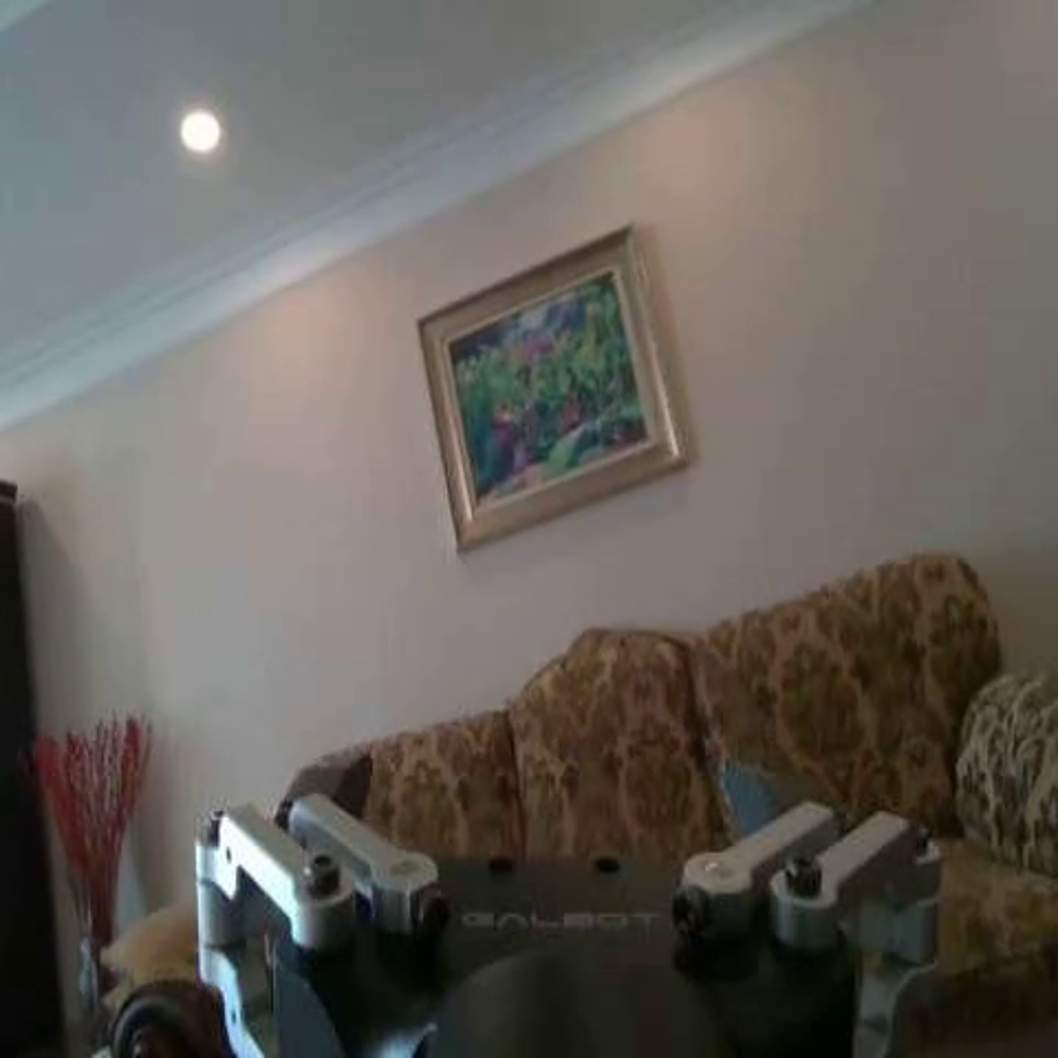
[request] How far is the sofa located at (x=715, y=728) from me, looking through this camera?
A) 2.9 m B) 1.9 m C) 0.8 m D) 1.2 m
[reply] B) 1.9 m
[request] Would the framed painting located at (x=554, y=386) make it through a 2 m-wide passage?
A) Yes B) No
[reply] A) Yes
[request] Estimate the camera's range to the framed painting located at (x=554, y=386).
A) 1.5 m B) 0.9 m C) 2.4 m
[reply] C) 2.4 m
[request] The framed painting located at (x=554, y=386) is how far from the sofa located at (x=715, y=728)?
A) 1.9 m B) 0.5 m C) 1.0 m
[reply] C) 1.0 m
